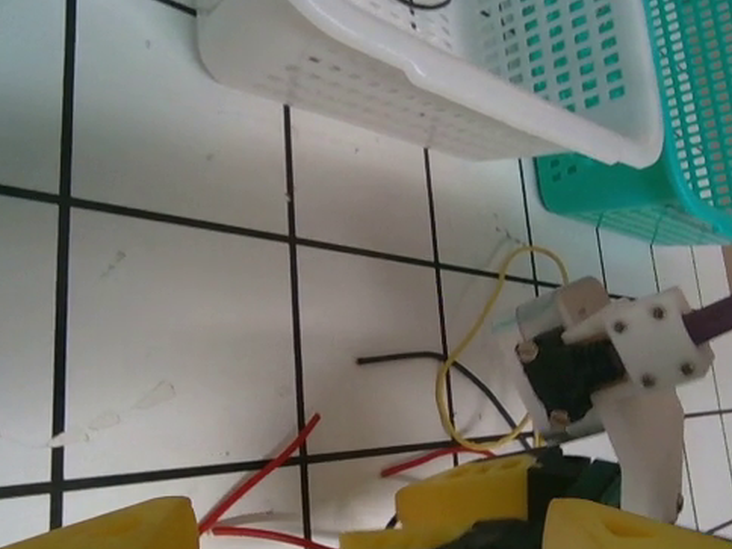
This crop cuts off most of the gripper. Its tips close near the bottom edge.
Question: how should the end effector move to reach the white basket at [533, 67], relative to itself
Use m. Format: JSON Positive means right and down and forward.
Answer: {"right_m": 0.103, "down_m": -0.043, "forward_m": 0.327}

